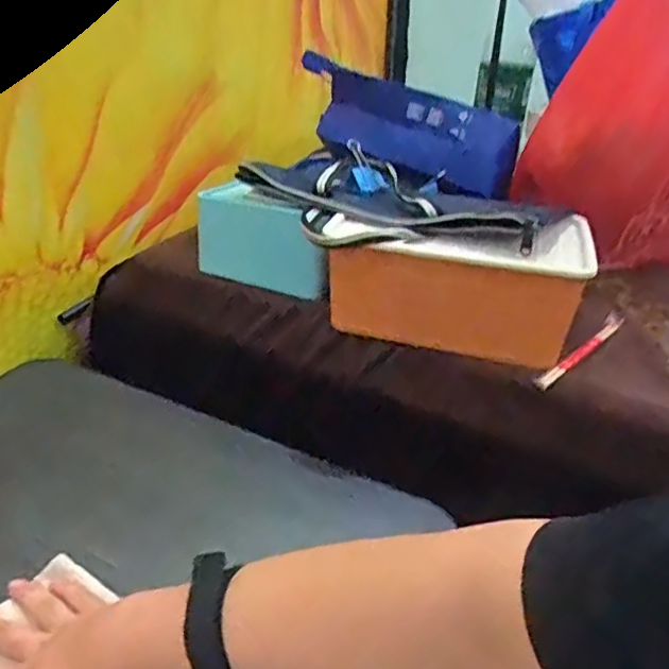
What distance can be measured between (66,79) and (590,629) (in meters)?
0.895

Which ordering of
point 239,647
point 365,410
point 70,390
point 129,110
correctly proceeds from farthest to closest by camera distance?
point 129,110, point 70,390, point 365,410, point 239,647

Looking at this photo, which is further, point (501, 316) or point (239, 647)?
point (501, 316)

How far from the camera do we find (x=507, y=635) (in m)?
0.302

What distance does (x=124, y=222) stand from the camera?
96.2cm

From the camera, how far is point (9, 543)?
589mm

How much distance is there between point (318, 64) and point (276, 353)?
1.627 ft

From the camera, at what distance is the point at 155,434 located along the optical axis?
26.92 inches

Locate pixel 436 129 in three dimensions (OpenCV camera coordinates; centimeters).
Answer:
(14.0, -28.1, 89.5)

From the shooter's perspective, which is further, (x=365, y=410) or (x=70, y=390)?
(x=70, y=390)

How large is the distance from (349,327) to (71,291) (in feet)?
1.317

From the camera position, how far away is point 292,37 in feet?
3.765

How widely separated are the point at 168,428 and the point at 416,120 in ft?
1.748

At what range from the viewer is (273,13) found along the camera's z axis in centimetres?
108.5

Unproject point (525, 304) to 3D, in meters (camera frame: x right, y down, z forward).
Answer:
(0.180, -0.029, 0.620)

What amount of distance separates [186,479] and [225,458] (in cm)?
4.5

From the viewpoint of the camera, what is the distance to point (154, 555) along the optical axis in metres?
0.575

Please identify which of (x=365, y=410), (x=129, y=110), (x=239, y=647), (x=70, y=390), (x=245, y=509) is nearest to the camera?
(x=239, y=647)

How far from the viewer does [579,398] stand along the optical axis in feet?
2.029

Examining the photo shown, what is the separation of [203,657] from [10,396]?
1.655ft

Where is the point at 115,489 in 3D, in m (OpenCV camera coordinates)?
(-0.212, 0.149, 0.632)

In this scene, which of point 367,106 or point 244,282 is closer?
point 244,282

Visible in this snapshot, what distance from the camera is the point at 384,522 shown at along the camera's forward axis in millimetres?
594
